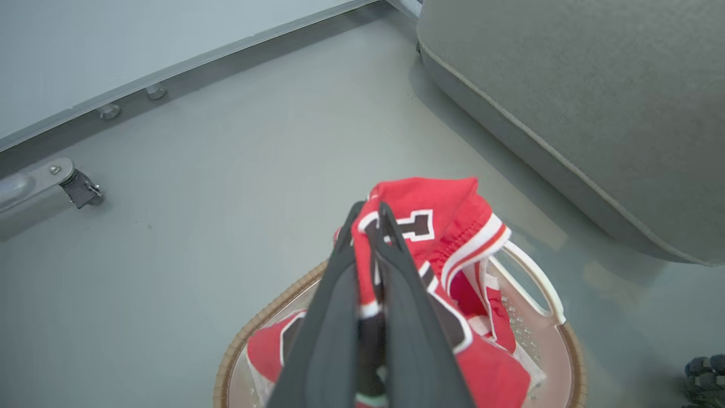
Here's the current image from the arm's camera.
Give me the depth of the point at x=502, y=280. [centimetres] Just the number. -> 31
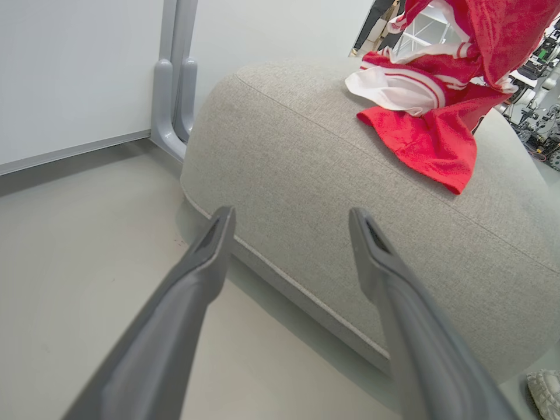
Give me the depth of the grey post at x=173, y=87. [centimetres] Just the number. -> 67
